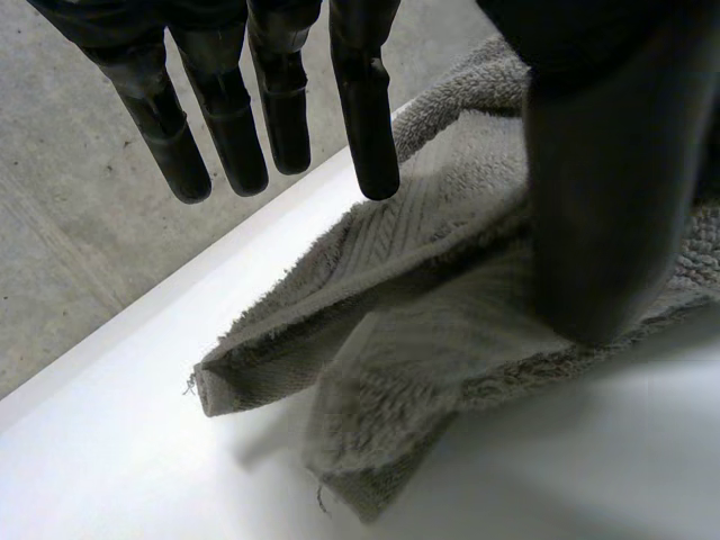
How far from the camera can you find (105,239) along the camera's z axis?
0.547 metres

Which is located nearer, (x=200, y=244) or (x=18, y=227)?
(x=18, y=227)

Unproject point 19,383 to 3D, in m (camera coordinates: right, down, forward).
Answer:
(-0.385, 0.124, 0.494)

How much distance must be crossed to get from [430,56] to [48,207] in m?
0.740

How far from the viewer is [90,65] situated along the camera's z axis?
0.535 metres

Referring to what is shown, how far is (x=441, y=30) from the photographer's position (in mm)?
909

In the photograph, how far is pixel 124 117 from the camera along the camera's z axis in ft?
1.835

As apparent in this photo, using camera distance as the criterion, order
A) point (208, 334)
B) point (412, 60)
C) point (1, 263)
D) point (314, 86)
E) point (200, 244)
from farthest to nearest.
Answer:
point (412, 60) > point (314, 86) > point (200, 244) > point (1, 263) > point (208, 334)

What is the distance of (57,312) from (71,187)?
15.0cm

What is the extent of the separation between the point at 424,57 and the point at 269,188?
1.515ft

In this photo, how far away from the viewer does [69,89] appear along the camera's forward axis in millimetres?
523

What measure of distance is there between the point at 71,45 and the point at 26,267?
0.270m

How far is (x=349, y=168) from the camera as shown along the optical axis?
67.2cm

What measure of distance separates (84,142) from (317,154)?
13.26 inches

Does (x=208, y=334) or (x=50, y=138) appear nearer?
(x=208, y=334)

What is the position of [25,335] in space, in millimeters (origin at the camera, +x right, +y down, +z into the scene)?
(-382, 71, 498)

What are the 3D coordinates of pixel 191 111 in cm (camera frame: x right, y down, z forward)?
(-23.5, -22.5, 61.0)

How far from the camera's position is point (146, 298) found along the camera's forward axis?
54.6cm

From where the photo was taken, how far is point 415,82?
0.879m

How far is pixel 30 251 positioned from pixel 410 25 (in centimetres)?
74.6

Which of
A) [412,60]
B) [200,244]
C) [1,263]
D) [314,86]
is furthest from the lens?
[412,60]

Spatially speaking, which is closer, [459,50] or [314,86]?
[314,86]

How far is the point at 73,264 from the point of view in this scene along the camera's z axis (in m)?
0.527
